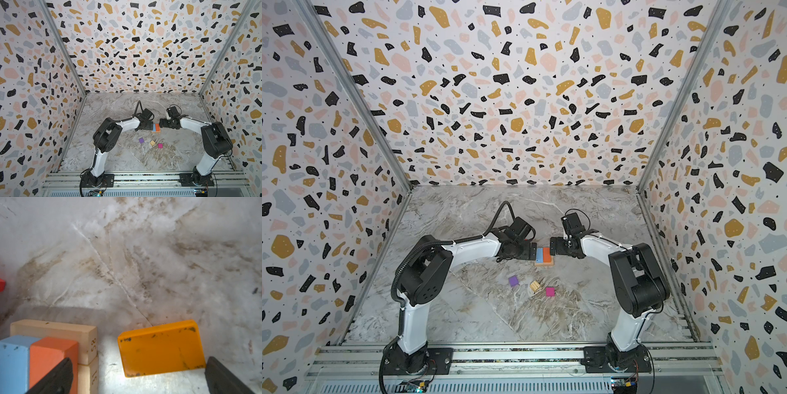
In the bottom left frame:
How do I reposition the tool tip sideways and up or down so it's aimed at the orange-red block located at 48,360 (inches)? Answer: left 2.4 inches, then up 0.0 inches
Are you pointing at the light blue block located at 11,366 closely enough that the miss is under 1.5 inches? Answer: no
Need the vertical delta between the gripper's pointing axis and the yellow-orange block located at 160,347 in end-effector coordinates. Report lengths in inches. Answer: up 0.3 inches
My fingers vs the yellow-orange block located at 160,347: how far apart, left to right (inches)? Answer: right 0.6 inches
how far forward along the approach axis is the yellow-orange block located at 160,347 relative to the finger tips
Report lengths in inches. Answer: ~0.3 inches
How far past the fingertips, in the pointing direction, is the light blue block located at 11,366 (inches)? Answer: ~0.2 inches
